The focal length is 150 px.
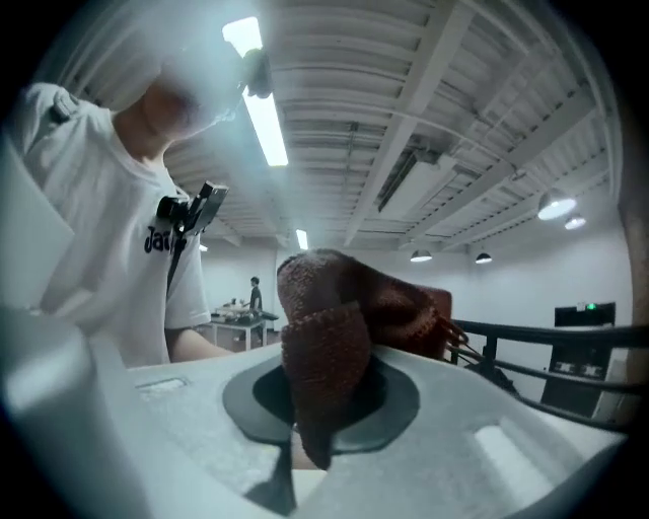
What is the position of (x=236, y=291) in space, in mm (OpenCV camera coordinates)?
(-2819, 954, 4414)

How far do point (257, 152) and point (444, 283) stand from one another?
20.328ft

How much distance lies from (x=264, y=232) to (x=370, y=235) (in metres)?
3.317

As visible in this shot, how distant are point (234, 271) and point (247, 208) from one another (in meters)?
2.395

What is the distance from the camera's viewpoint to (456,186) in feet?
6.858

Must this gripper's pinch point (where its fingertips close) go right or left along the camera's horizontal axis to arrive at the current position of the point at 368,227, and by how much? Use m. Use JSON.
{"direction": "right", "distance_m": 1.194}

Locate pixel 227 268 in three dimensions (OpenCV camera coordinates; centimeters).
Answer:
(-322.0, 22.5, 453.1)

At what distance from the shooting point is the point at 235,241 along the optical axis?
4445 millimetres

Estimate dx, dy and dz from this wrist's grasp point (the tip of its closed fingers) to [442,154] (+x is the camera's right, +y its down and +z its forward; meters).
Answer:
(1.310, -1.249, 1.162)

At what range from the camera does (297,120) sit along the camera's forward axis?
130.4 centimetres

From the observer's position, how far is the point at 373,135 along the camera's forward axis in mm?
1471

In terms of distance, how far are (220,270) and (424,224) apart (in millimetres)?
6179

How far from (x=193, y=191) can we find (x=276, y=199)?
1.693 metres

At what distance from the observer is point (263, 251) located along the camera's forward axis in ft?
15.442

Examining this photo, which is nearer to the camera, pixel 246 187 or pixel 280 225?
pixel 246 187

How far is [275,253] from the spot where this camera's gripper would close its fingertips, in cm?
488.4

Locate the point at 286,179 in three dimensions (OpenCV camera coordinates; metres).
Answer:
(-0.652, -1.338, 2.314)

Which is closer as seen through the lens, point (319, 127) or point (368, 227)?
point (319, 127)

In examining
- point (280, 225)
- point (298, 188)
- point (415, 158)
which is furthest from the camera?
point (280, 225)

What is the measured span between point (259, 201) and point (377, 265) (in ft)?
12.575

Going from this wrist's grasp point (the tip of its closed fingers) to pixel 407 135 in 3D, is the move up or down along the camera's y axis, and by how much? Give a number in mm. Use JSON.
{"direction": "up", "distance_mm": 1281}

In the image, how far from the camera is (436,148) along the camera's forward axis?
4.838 feet

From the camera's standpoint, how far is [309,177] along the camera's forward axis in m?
2.286

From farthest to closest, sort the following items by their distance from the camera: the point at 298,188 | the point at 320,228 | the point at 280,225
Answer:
1. the point at 320,228
2. the point at 280,225
3. the point at 298,188

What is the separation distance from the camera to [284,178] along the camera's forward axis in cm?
227.6

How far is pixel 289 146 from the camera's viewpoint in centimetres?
166.1

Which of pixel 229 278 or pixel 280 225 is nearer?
pixel 280 225
